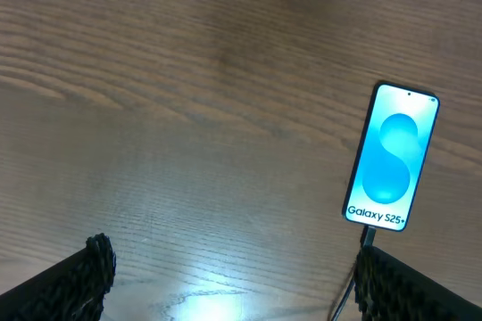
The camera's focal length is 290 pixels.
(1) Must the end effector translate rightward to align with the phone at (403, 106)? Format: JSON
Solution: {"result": true}
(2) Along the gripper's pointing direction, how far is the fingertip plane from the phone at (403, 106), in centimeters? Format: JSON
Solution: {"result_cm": 24.0}
